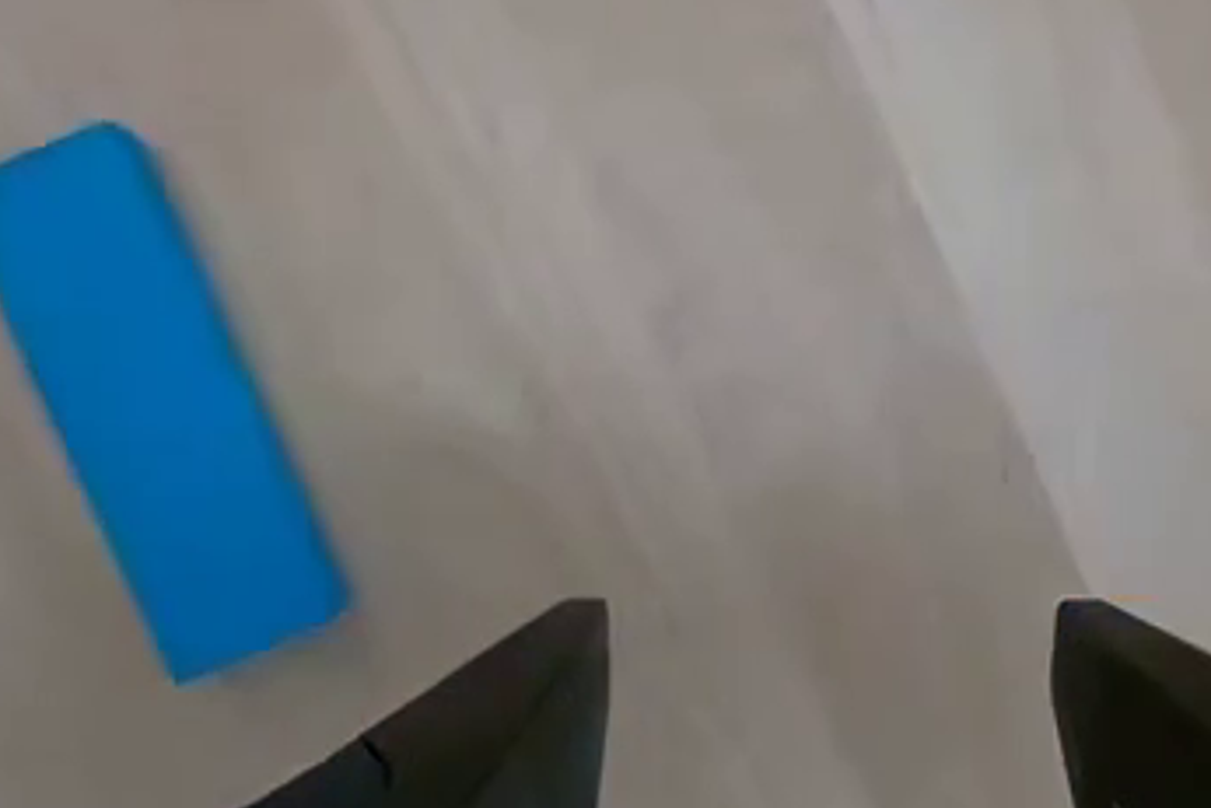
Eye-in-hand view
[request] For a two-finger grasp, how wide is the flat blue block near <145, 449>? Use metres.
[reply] Around 0.027m across.
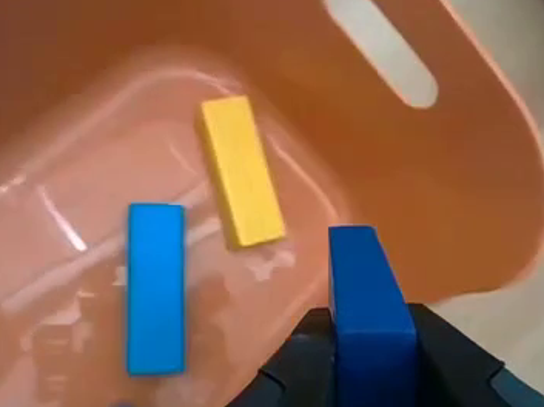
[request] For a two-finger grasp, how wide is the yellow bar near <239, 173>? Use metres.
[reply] Around 0.028m across.
